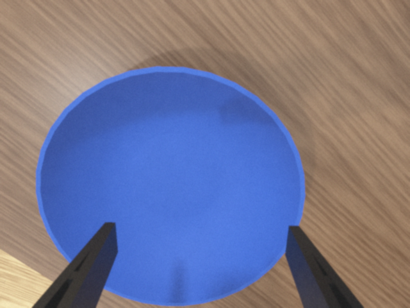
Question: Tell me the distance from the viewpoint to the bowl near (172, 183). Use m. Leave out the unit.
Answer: 0.248

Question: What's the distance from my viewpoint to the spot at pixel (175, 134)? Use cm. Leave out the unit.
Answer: 23.4

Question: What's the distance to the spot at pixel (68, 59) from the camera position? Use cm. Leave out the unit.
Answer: 21.8

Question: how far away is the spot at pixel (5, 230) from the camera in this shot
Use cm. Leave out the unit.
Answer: 26.6

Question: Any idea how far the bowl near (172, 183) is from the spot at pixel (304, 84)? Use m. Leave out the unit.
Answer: 0.126

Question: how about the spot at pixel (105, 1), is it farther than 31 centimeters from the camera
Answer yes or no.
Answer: no

